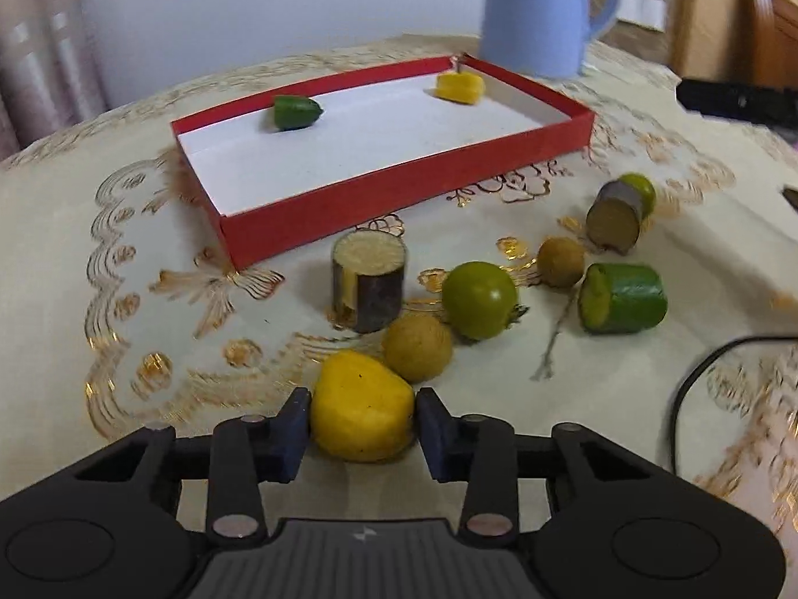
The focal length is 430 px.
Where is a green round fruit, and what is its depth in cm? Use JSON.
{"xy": [480, 301], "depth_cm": 18.0}
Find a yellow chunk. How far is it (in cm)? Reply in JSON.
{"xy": [460, 87], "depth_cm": 38.5}
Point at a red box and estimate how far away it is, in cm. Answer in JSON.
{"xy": [402, 182], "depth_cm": 25.1}
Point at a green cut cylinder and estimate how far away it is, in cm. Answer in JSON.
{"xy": [625, 298], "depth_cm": 17.8}
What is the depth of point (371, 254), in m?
0.19
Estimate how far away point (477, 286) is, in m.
0.18
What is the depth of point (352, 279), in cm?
18.6
